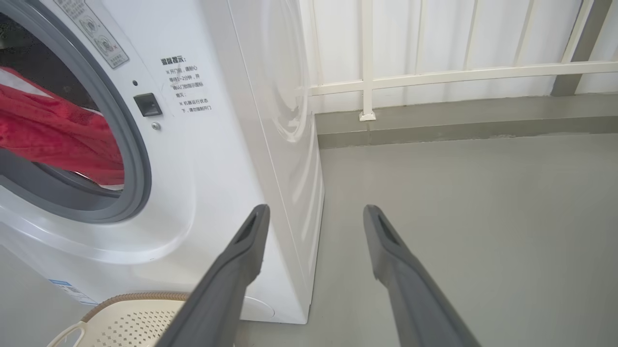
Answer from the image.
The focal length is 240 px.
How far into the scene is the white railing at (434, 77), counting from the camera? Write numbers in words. ninety-three centimetres
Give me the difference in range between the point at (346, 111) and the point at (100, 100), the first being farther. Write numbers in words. eighty-nine centimetres
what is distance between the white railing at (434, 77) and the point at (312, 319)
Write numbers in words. ninety-five centimetres
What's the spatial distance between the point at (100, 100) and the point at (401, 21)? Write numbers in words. ninety-nine centimetres
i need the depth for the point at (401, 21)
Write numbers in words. eighty-eight centimetres
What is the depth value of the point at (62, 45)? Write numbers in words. twenty centimetres
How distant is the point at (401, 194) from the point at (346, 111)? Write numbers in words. fifty-four centimetres
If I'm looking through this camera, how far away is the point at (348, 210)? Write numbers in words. sixty-nine centimetres
